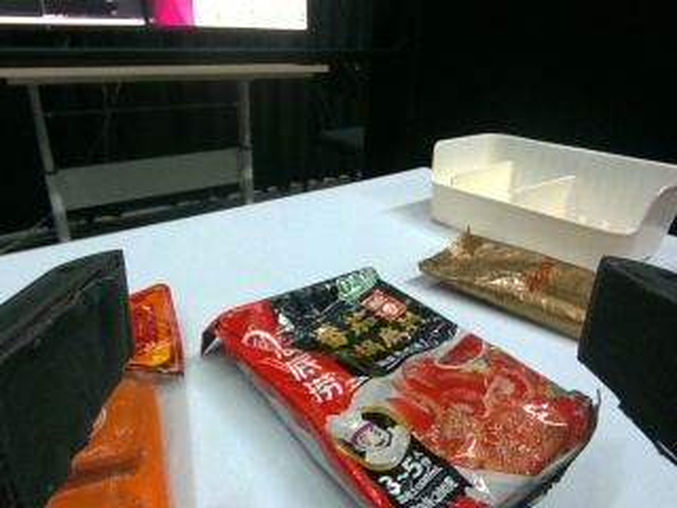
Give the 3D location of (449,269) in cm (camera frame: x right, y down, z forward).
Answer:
(9.6, 1.4, 40.7)

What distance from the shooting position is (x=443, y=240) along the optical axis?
520 millimetres

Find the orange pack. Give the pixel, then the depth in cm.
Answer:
(119,445), 21.8 cm

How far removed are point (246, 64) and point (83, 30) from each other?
0.615 meters

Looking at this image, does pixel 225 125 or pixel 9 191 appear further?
pixel 225 125

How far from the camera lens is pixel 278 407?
25.1cm

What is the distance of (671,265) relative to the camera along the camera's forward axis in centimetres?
48.5

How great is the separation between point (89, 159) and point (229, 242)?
1696 millimetres

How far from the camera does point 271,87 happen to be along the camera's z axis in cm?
243.5

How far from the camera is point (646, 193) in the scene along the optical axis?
498 millimetres

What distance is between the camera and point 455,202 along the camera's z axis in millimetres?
525

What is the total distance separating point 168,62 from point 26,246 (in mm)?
1198

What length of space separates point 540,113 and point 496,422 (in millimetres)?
977

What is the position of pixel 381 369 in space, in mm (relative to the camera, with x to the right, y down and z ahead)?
(26, 70, 279)

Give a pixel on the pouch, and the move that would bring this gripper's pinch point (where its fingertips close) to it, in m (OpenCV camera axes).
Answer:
(415, 386), offset (0.039, 0.066, 0.143)

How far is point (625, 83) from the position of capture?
2.765 ft

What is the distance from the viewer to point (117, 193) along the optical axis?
171.0cm

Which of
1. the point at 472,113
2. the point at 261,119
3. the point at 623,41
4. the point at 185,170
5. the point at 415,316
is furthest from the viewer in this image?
the point at 261,119

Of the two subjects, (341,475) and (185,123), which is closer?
(341,475)
